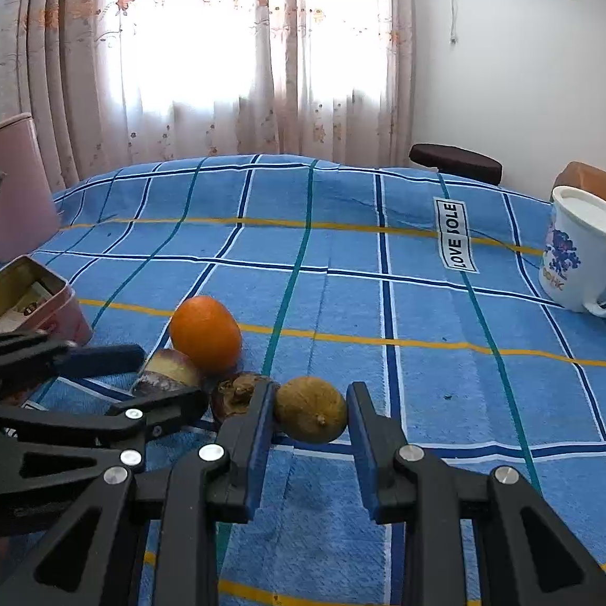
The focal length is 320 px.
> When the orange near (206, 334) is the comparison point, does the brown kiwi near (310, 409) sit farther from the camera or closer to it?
Closer.
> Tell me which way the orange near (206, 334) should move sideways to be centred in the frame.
Right.
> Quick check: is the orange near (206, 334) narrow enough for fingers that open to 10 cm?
Yes.
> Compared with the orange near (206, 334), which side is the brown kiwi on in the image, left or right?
Right.
